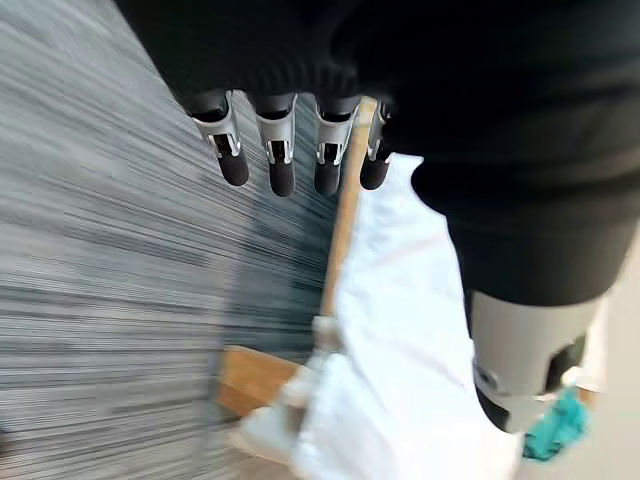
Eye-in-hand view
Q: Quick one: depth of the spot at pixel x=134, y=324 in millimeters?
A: About 582 millimetres
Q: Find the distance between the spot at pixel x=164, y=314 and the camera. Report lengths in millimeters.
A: About 624 millimetres
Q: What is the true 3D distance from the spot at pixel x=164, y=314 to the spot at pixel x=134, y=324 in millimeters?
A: About 55 millimetres
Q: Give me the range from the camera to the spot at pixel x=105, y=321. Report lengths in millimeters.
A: About 547 millimetres
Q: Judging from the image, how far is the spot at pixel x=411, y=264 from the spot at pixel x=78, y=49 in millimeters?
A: About 637 millimetres
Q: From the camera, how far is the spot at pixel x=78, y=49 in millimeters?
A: About 493 millimetres
